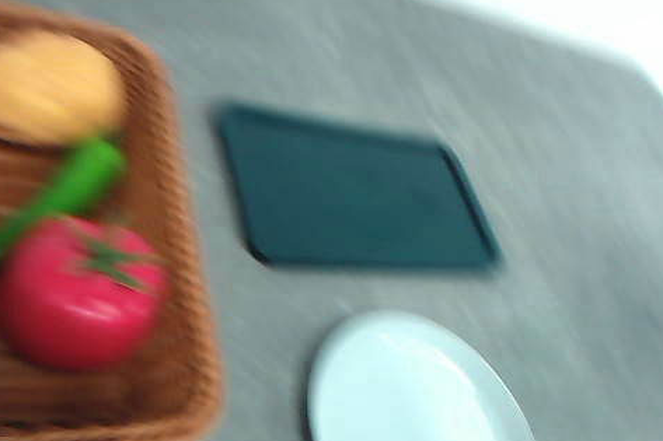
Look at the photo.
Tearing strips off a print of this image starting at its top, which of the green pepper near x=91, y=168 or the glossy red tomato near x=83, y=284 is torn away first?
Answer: The green pepper
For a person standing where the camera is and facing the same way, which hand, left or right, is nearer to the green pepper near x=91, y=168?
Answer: Left
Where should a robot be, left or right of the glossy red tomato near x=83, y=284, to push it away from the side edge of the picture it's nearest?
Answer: Left
